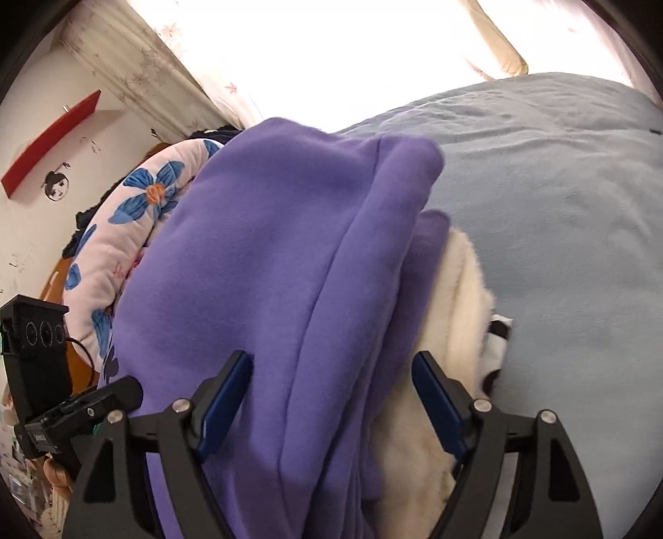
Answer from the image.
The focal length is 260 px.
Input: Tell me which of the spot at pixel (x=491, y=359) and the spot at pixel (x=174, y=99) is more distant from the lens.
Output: spot at pixel (x=174, y=99)
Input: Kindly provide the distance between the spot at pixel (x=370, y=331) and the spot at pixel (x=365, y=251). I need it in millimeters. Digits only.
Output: 29
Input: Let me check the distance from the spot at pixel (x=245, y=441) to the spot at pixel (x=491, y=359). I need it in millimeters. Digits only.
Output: 203
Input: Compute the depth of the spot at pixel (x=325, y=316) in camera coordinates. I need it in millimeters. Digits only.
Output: 88
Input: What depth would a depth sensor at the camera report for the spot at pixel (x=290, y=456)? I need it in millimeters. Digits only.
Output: 73
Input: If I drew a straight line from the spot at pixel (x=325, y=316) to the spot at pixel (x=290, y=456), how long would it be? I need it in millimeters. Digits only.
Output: 53
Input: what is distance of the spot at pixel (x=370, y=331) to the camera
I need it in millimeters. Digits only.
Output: 86
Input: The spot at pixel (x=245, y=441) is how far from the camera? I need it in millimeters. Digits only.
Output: 83
